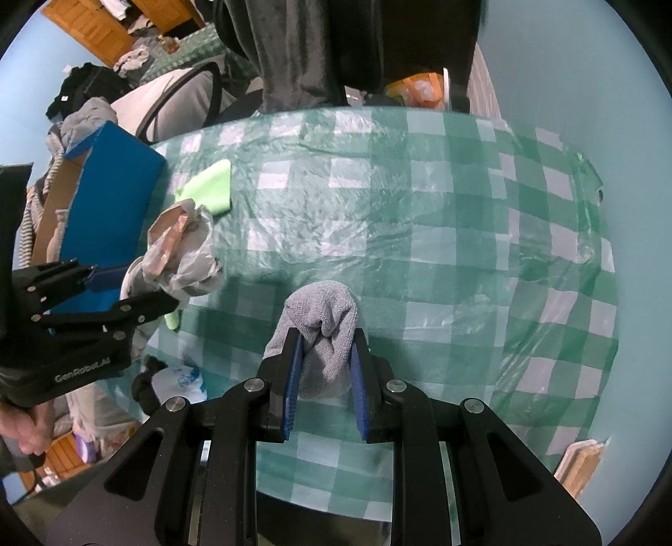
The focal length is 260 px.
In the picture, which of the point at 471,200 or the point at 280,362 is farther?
the point at 471,200

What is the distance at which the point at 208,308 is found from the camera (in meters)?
0.226

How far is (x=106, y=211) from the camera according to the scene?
21.4 centimetres

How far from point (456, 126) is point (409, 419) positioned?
24.3 centimetres

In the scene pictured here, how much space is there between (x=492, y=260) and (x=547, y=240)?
0.204 feet

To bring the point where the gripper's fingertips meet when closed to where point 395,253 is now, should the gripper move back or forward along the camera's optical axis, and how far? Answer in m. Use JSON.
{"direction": "forward", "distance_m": 0.062}

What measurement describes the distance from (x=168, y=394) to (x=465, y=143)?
34.8 cm

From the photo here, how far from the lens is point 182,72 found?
0.818 m

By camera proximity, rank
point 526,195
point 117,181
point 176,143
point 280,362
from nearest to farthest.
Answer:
point 280,362, point 526,195, point 117,181, point 176,143

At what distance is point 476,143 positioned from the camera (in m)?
0.186

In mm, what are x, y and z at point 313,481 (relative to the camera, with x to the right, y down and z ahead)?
(-11, 184, 174)

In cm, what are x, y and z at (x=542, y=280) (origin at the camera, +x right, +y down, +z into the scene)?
(17.5, 0.6, 15.4)

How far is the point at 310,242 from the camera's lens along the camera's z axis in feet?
0.690

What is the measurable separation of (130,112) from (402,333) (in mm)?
1478

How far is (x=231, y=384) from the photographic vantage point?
208 millimetres

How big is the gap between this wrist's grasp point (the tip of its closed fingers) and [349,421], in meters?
0.095

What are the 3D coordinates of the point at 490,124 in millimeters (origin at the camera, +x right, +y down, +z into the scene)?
(161, -144, 184)

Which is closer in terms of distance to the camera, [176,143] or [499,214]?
[499,214]

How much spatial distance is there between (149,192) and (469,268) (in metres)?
0.370

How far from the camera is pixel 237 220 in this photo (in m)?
0.232

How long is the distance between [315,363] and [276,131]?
0.759ft

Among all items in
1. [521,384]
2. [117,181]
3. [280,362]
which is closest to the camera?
[280,362]

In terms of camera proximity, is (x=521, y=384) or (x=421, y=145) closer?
(x=521, y=384)

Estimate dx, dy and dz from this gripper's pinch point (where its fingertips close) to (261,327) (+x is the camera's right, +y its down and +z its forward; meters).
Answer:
(-0.055, 0.010, 0.080)

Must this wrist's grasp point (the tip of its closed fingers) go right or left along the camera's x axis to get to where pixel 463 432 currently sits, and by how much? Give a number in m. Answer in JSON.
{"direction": "right", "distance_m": 0.038}

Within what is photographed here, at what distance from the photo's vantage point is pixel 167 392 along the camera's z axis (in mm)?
182

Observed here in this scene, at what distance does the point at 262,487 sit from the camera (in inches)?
7.15
